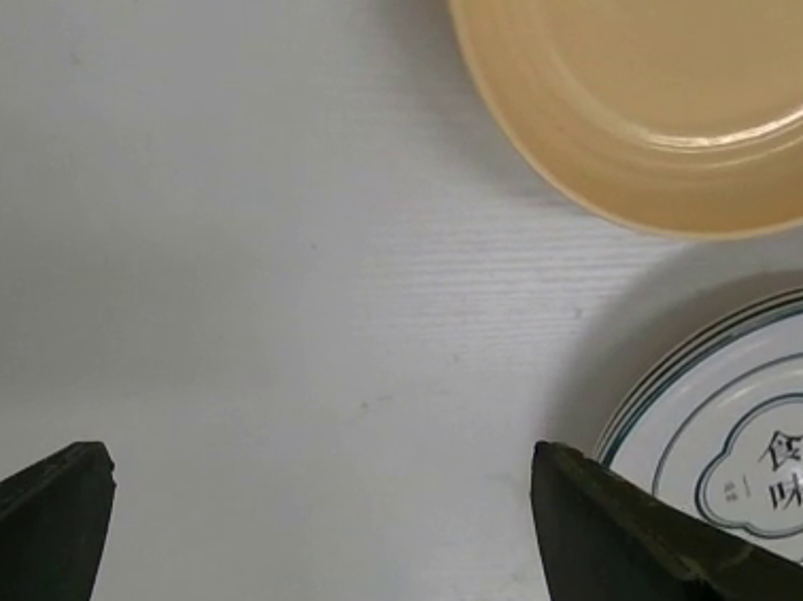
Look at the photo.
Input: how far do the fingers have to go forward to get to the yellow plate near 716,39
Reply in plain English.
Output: Measured along the approach axis, the fingertips are short of the yellow plate near 716,39 by 168 millimetres.
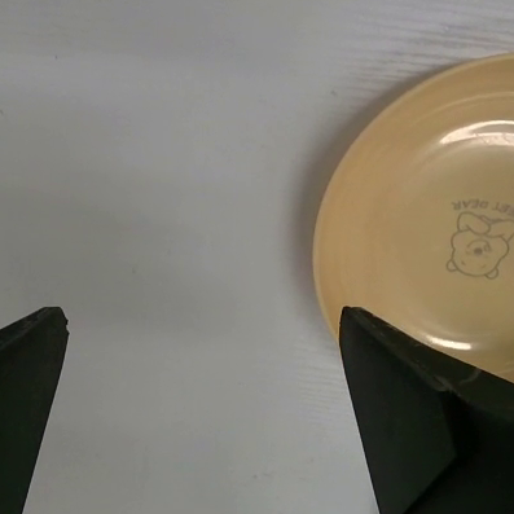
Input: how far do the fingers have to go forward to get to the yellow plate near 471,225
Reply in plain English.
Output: Measured along the approach axis, the fingertips are short of the yellow plate near 471,225 by 110 millimetres.
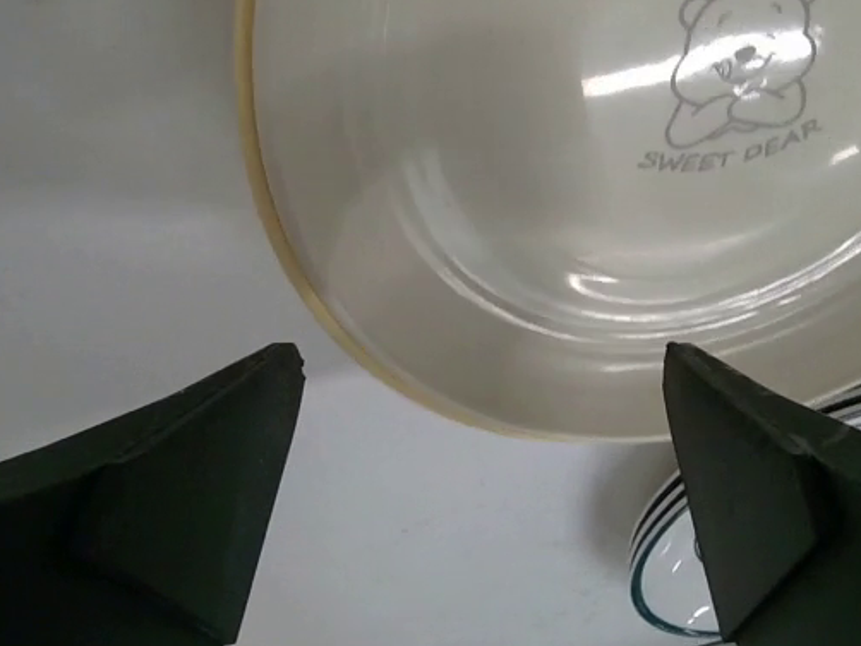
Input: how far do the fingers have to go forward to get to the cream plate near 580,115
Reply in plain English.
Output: Measured along the approach axis, the fingertips are short of the cream plate near 580,115 by 53 millimetres.
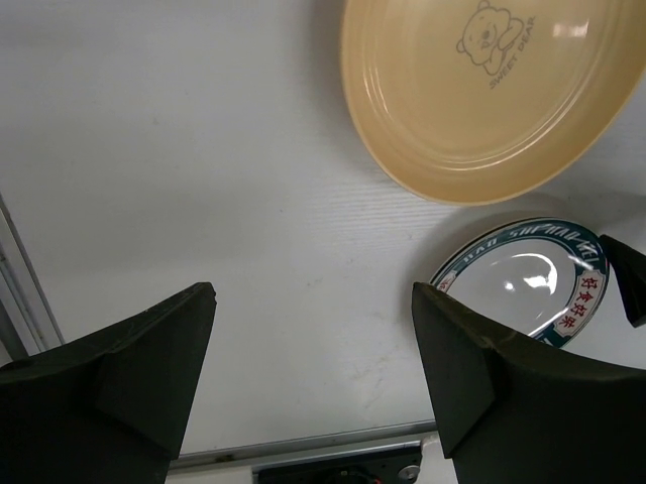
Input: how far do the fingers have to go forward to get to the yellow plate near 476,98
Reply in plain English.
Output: Measured along the approach axis, the fingertips are short of the yellow plate near 476,98 by 158 millimetres.
